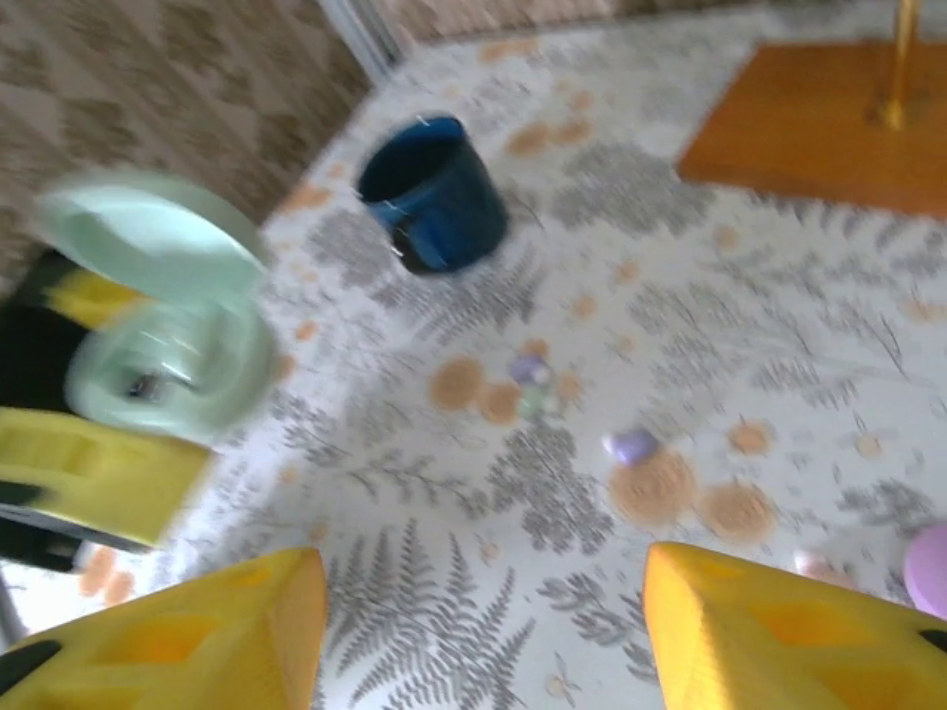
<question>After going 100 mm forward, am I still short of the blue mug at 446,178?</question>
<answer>yes</answer>
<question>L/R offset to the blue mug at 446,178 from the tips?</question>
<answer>left by 1.9 cm</answer>
